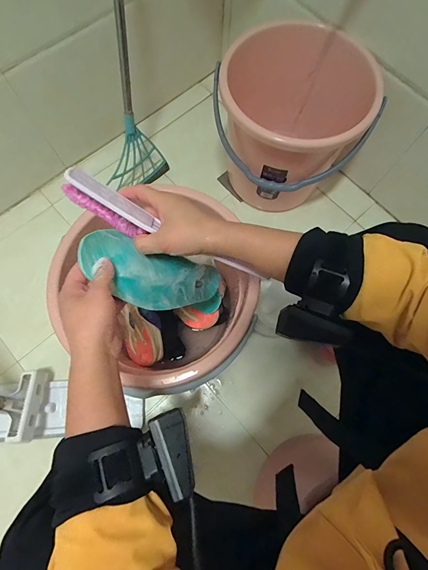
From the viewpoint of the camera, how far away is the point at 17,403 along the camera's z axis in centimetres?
63.8

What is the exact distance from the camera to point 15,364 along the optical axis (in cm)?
74.0

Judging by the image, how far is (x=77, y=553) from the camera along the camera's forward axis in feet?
0.70

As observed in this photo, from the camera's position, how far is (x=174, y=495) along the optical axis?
0.841 ft

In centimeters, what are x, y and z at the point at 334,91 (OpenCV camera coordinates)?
(26.7, -42.9, 69.4)

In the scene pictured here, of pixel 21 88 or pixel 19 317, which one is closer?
pixel 21 88

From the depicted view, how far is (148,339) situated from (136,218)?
12.06 inches

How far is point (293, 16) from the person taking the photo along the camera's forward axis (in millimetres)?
682

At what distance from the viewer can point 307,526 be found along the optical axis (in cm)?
24.0

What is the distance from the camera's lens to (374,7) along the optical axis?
0.58 meters

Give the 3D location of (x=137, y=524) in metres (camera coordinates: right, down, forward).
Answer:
(-0.057, 0.177, 0.231)

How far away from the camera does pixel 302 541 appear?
9.04 inches

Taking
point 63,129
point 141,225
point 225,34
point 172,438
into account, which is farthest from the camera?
point 225,34

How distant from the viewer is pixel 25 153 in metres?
0.72

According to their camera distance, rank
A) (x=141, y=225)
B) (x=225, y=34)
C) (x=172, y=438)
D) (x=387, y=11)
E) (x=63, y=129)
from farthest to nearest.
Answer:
(x=225, y=34) > (x=63, y=129) > (x=387, y=11) > (x=141, y=225) > (x=172, y=438)

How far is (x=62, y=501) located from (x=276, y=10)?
94.3 centimetres

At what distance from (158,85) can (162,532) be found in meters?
0.95

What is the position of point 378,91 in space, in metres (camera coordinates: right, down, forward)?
(0.299, -0.351, 0.568)

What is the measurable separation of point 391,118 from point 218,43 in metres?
0.51

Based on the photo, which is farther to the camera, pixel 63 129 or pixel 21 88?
pixel 63 129

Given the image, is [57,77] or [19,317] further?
[19,317]

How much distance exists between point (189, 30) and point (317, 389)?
2.988 ft

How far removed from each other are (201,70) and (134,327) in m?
0.77
